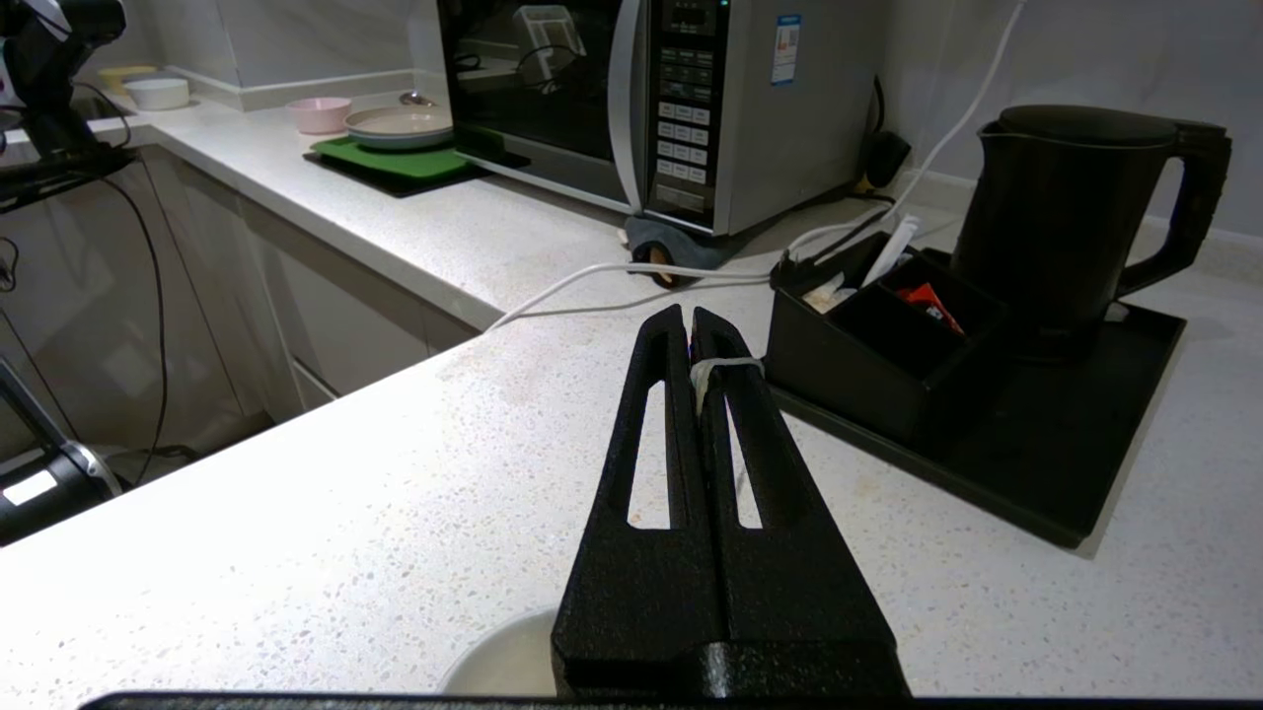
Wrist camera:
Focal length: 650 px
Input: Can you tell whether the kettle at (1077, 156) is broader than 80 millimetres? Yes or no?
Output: Yes
